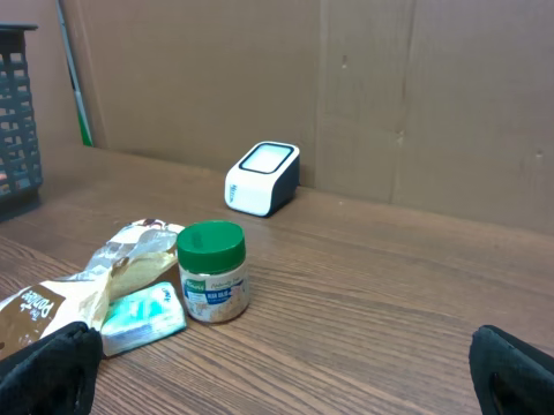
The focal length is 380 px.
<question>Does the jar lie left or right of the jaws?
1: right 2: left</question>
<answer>2</answer>
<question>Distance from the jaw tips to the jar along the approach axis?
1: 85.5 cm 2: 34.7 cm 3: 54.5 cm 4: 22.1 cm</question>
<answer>4</answer>
